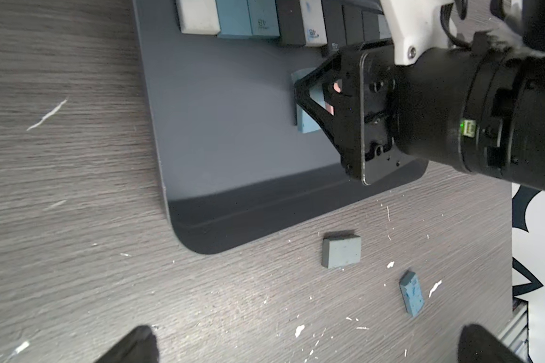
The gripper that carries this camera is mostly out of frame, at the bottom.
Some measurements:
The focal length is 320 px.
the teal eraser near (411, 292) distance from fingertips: 32.8 cm
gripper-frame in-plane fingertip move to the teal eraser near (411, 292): 13.3 cm to the right / 21.0 cm down
